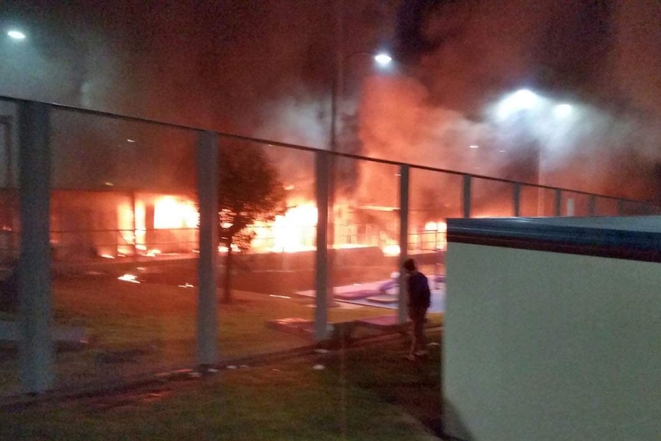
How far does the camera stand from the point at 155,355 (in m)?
6.85

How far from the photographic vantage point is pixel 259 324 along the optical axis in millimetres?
8820

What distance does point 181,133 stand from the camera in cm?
756

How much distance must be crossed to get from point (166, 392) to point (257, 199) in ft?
12.2

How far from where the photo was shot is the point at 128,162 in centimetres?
846

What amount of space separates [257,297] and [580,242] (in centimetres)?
653

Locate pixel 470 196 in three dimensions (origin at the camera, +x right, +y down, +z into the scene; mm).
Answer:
(2465, -419, 11289)

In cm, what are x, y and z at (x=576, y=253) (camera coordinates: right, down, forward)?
(152, 20, 396)

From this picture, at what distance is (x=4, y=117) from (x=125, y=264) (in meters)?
2.04

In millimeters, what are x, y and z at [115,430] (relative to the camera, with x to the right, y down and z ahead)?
(-1592, 1555, 4742)

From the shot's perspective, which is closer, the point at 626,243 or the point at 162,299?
the point at 626,243

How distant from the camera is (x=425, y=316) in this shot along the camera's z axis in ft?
25.0

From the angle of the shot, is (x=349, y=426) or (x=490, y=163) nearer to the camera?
(x=349, y=426)

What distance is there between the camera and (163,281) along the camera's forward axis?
7.87 metres

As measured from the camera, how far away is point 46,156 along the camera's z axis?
18.1 feet

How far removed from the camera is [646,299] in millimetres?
3592

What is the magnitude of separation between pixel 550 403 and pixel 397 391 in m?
2.23

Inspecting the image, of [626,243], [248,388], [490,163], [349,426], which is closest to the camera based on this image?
[626,243]

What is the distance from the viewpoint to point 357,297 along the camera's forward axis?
452 inches

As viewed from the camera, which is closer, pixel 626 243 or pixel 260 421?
pixel 626 243

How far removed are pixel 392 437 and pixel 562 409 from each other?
1365 millimetres

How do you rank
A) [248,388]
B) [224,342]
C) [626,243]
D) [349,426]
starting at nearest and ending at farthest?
[626,243], [349,426], [248,388], [224,342]

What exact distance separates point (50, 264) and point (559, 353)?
423cm
